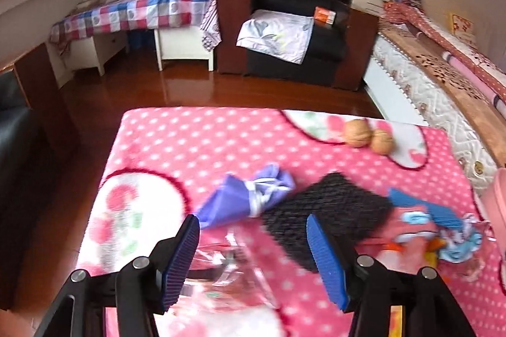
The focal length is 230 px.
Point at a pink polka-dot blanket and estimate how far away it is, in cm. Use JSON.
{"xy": [182, 146], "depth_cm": 24.9}
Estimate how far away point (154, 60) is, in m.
1.526
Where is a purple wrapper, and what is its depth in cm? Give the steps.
Pixel: (245, 198)
Endpoints: (239, 178), (249, 217)
Size in pixels = √((249 - 239)² + (217 - 178)²) = 40 px
Actual size ≈ 3.3 cm
Distance from the camera = focal length · actual size / size in pixels = 230 · 3.3 / 40 = 19.0 cm
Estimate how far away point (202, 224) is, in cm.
16.9
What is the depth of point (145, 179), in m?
0.217
